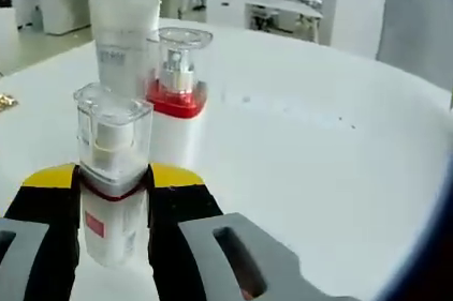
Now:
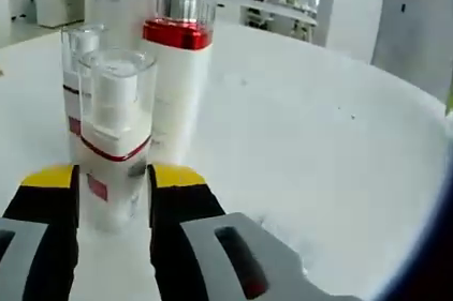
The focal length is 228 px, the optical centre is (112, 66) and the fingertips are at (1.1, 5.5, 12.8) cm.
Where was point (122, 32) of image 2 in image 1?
[126, 90]
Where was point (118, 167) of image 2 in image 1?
[114, 205]
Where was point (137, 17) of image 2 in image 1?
[140, 80]
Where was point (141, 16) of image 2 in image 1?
[143, 79]
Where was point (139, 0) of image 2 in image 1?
[140, 63]
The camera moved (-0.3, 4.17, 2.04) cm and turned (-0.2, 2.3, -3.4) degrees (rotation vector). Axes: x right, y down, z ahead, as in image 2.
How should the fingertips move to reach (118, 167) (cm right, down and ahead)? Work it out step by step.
Same point in image 1: (114, 205)
Lens distortion: too large to triangulate
Depth: about 9.5 cm
Right of the camera: about 0.2 cm
Down from the camera: about 4.6 cm
From the fingertips = (right, down, depth) - fingertips = (0.2, 4.6, 9.5) - (1.1, 5.5, 12.8) = (-0.9, -0.9, -3.3) cm
Between the fingers? maybe
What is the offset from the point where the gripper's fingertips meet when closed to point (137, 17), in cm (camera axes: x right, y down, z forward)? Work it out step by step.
Same point in image 1: (140, 80)
Lens distortion: small
With the camera's turn undone = (140, 80) rotated by (0.2, -2.3, 3.4) degrees = (130, 81)
Shift in y = 81 - 17 = 64 px
Pixels from centre = 81 - 66 = 15 px
Depth = (focal length * move down - pixels from centre * move ahead) / shift = (228 * 4.17 - 15 * 2.04) / 64 = (950.76 - 30.6) / 64 = 920.16 / 64 = 14.4 cm
Right of the camera = (x - centre x) * depth / focal length = (137 - 112) * 14.4 / 228 = 1.6 cm
Down from the camera = (y - centre y) * depth / focal length = (17 - 66) * 14.4 / 228 = -3.1 cm
From the fingertips = (right, down, depth) - fingertips = (1.6, -3.1, 14.4) - (1.1, 5.5, 12.8) = (0.5, -8.6, 1.6) cm
Between the fingers? no
